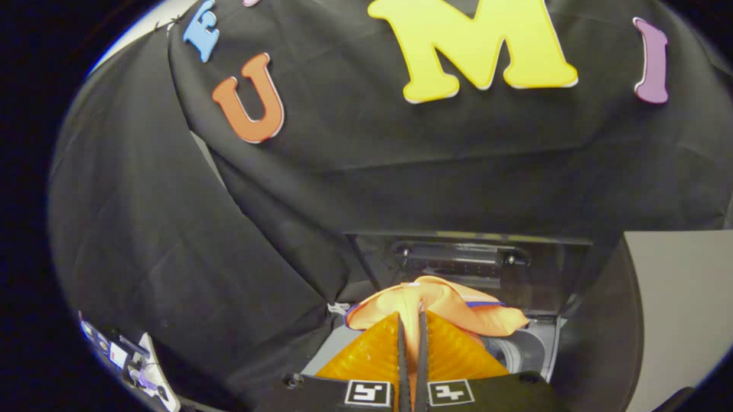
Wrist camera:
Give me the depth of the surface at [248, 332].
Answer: 1023 millimetres
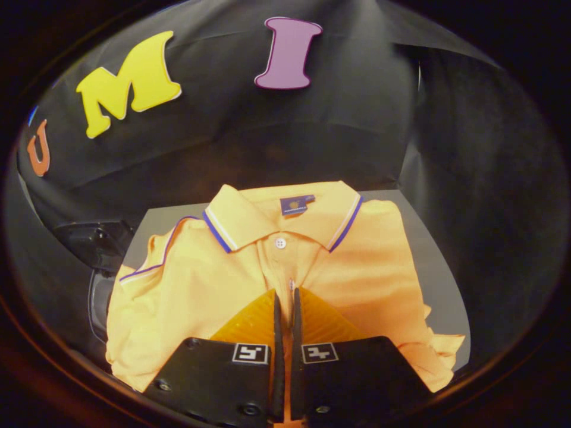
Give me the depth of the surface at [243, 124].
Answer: 496 millimetres
